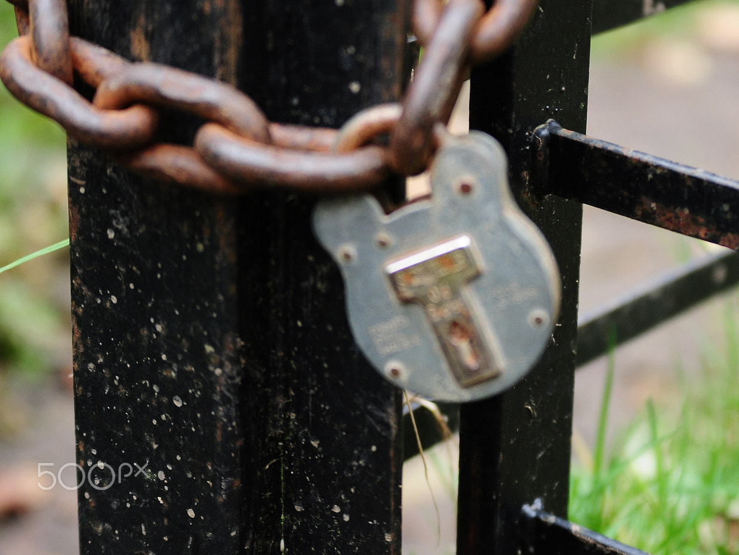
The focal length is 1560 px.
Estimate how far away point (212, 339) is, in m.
0.47
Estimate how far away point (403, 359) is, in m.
0.44
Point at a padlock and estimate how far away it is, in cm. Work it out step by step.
Location: (447, 278)
Opposite edges: (437, 152), (483, 396)
Span in pixels = sqrt((483 - 437)**2 + (396 - 152)**2) = 248 px
Real span ~ 6.8 cm
Distance = focal length * real span / span in pixels = 1560 * 6.8 / 248 = 42.8 cm
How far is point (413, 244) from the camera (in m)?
0.43
